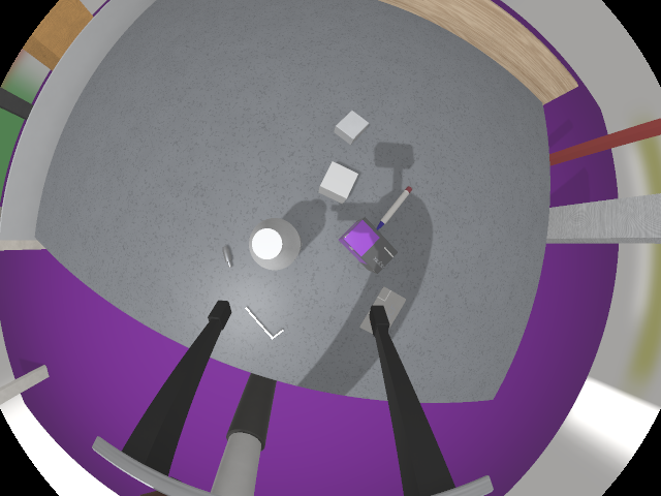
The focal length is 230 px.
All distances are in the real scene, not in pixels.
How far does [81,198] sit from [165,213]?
0.32m

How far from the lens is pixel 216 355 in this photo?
36.5cm

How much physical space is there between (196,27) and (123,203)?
51.7 centimetres

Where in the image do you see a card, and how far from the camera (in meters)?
[390, 306], 0.398 meters

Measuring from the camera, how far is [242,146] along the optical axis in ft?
1.20

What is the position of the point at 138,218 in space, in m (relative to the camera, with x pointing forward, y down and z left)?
(0.344, -0.059, 0.385)

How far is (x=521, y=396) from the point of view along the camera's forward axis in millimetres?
1206

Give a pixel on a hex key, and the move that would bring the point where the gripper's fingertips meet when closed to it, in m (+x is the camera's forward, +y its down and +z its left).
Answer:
[263,326], offset (0.255, 0.103, 0.099)

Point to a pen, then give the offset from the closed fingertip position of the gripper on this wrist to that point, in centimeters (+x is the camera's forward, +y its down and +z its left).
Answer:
(395, 207), offset (26.8, -10.5, -13.0)

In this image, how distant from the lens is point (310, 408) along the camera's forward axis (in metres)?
1.01

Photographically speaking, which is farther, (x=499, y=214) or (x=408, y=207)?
(x=499, y=214)

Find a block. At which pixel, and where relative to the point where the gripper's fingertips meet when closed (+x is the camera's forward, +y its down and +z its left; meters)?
(338, 182), offset (0.222, -0.134, -0.029)

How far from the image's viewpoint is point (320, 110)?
0.38 m

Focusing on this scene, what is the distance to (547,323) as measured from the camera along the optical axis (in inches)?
47.63

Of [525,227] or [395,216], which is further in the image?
[525,227]

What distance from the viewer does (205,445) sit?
3.081ft

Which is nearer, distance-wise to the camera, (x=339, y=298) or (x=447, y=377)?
(x=339, y=298)

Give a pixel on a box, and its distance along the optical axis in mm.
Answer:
(368, 245), 333 mm

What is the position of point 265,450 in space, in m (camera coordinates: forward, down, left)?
(0.984, 1.248, 0.399)

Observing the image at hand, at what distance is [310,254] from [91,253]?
531 millimetres

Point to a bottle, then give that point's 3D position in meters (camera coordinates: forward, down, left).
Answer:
[273, 244], at (0.214, -0.003, 0.055)

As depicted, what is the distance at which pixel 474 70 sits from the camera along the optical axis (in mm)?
422

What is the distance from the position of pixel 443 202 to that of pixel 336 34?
0.47 m
